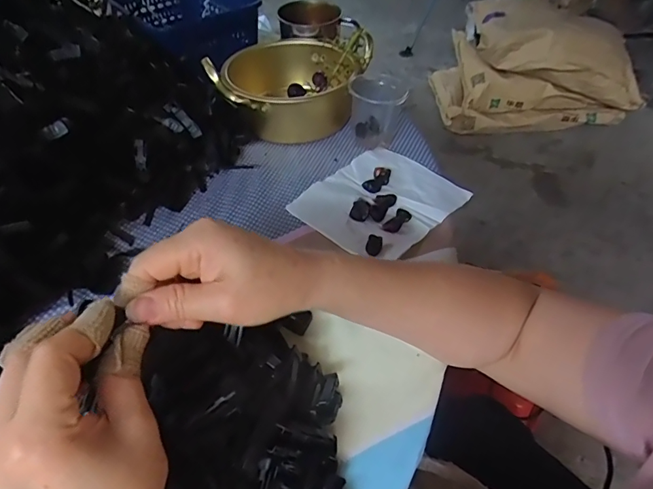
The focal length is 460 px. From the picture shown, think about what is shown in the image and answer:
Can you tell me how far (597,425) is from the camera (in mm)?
290

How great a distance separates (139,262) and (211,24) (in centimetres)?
62.2

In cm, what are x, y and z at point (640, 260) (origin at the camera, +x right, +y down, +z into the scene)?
(97.0, 4.8, 140.9)

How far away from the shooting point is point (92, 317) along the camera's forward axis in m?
0.21

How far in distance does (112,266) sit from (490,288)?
0.35 metres

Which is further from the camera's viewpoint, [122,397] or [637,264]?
[637,264]

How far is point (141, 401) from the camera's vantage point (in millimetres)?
221

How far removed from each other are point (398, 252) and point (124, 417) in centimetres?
30.3

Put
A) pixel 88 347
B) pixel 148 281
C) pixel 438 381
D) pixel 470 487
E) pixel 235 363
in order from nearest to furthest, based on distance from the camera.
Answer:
pixel 88 347, pixel 148 281, pixel 235 363, pixel 438 381, pixel 470 487

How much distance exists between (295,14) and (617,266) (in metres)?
1.23

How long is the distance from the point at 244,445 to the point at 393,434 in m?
0.12

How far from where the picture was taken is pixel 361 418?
34.7 centimetres

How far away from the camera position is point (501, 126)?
82.15 inches

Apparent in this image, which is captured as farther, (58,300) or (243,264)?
(58,300)

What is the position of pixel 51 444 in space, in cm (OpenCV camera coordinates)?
(-10.8, 7.9, 18.0)

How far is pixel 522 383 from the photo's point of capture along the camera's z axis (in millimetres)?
342

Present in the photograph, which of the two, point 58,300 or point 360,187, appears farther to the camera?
point 360,187

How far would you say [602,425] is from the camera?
0.937 ft

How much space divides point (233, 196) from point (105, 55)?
0.20 m

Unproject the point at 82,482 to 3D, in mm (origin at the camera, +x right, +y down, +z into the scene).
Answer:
(-97, 95, 184)

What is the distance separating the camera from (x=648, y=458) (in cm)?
25.1

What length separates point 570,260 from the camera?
139.3 centimetres

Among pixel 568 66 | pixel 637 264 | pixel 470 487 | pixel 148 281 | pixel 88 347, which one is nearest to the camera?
pixel 88 347
